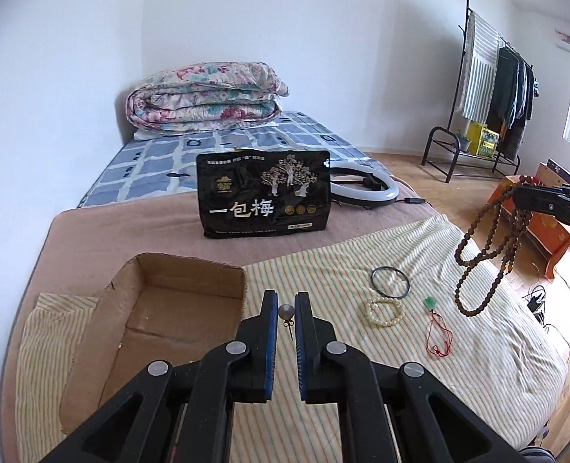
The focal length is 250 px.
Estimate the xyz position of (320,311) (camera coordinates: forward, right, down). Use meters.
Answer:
(0.336, 0.050, 0.111)

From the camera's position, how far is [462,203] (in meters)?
1.40

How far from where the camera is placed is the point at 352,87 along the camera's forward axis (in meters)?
1.57

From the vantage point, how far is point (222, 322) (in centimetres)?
30.4

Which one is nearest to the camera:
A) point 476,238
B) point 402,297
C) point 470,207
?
point 402,297

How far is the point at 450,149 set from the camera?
5.143 feet

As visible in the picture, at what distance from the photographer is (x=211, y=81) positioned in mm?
896

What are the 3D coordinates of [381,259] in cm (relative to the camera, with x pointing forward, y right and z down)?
(42.8, 17.2, 5.0)

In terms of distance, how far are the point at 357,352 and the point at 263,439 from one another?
0.710ft

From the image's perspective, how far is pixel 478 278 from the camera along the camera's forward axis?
0.40m

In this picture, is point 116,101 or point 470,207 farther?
point 470,207

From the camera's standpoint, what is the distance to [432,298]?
1.163 feet

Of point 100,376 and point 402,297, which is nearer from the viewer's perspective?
point 100,376

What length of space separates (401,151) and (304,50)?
4.048 feet

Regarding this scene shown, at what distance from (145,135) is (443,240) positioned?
117.2 centimetres

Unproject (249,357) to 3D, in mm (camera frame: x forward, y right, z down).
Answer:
(76, -12, 42)

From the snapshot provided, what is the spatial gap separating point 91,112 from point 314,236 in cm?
83.0

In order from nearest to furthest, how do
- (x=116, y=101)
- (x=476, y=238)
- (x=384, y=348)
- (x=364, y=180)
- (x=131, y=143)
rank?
(x=384, y=348)
(x=364, y=180)
(x=116, y=101)
(x=131, y=143)
(x=476, y=238)

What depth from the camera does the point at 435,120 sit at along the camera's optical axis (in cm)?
188.2

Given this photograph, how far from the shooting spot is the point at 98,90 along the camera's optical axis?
619 millimetres

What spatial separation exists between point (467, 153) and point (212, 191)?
6.992 ft

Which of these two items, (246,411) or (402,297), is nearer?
(246,411)

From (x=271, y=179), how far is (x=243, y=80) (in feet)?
2.52
